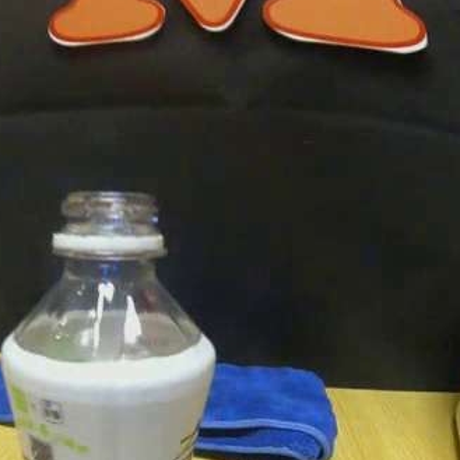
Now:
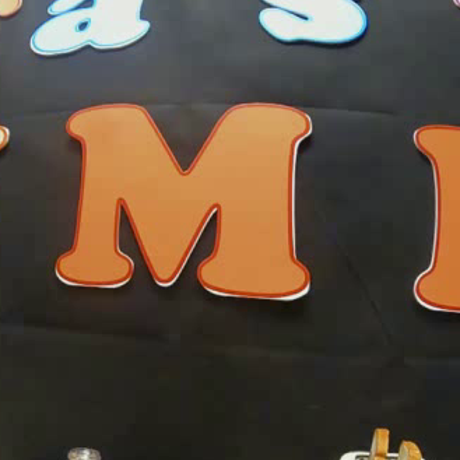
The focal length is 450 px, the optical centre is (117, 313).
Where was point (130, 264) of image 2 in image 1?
[160, 9]
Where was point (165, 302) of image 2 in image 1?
[219, 54]
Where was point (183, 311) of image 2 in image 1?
[248, 63]
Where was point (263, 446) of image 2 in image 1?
[385, 275]
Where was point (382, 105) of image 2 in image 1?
out of view
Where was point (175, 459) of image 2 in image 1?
[253, 298]
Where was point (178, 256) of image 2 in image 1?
out of view
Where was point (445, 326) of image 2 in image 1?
out of view
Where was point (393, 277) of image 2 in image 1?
out of view
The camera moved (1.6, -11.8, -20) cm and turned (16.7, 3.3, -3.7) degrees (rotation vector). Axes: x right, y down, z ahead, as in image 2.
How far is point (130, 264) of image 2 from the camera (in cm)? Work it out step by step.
Match in image 1: (160, 9)
Lens distortion: too large to triangulate
Depth by eye ≈ 57.0 cm
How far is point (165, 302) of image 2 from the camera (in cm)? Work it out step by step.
Match in image 1: (219, 54)
Lens distortion: too large to triangulate
Depth by eye ≈ 56.1 cm
